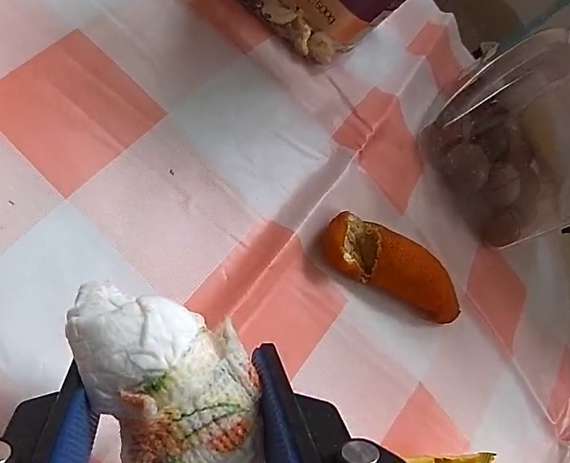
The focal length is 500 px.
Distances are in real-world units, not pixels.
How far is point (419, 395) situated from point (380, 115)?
143 mm

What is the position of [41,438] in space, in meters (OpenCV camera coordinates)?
(-0.041, 0.037, 0.074)

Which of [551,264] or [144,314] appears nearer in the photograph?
[144,314]

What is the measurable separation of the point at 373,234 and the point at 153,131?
0.330 feet

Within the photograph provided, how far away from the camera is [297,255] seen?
205 millimetres

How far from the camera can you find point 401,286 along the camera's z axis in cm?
21.6

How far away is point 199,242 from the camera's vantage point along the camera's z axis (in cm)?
18.4

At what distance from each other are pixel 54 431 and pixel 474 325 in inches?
9.11

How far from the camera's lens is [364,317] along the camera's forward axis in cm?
21.5

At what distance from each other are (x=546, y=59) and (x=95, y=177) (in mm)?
210

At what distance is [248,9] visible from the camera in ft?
0.780

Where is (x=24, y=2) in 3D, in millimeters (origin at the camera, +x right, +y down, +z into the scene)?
(-107, -101, 175)

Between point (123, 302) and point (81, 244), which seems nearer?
point (123, 302)

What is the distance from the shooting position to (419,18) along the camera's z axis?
32.3cm

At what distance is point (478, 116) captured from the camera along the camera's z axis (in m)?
0.249

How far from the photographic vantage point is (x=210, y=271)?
18.3cm

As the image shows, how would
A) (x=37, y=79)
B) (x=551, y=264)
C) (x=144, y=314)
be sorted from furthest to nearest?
(x=551, y=264)
(x=37, y=79)
(x=144, y=314)

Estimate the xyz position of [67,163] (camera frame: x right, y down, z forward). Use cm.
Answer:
(-7.8, -2.5, 16.5)

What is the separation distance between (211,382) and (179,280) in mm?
81

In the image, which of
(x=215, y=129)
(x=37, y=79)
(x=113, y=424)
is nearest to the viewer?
(x=113, y=424)

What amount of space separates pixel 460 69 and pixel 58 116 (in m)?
0.272

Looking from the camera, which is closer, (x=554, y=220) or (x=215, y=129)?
(x=215, y=129)

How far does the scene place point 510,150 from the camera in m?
0.248
